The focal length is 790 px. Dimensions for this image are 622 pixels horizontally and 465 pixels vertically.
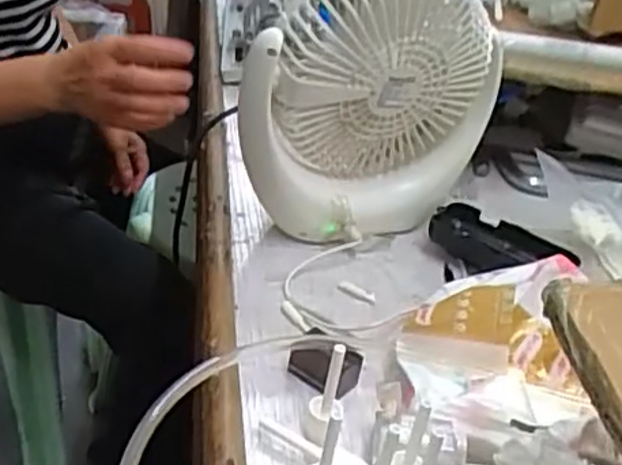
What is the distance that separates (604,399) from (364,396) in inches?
7.89

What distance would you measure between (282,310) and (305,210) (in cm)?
9.1

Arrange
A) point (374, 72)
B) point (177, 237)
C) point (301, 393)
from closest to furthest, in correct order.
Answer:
point (301, 393) < point (374, 72) < point (177, 237)

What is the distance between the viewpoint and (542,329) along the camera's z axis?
504 millimetres

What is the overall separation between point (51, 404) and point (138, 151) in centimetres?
38.6

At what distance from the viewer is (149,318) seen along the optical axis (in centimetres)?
90.9

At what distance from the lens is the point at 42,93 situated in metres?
0.646

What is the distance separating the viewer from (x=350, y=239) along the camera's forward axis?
1.995 feet

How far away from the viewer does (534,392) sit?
0.485 meters

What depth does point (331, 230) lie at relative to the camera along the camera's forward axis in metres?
0.606

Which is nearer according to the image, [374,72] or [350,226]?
[374,72]

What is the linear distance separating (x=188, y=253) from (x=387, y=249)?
532mm

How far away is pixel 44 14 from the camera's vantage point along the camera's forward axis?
899 mm

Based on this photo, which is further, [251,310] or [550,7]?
[550,7]

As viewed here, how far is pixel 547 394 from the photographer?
488mm

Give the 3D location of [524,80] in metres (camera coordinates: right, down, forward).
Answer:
(0.181, -0.129, 0.680)

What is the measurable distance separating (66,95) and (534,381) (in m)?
0.422

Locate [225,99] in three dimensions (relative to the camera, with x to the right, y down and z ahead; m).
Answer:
(-0.096, -0.148, 0.875)

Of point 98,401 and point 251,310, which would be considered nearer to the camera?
point 251,310

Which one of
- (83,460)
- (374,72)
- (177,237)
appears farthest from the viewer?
(83,460)

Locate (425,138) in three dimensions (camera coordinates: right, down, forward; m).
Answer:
(0.094, -0.078, 0.657)

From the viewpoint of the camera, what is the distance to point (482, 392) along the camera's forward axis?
0.443m

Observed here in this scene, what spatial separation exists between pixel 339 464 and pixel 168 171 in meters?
0.889
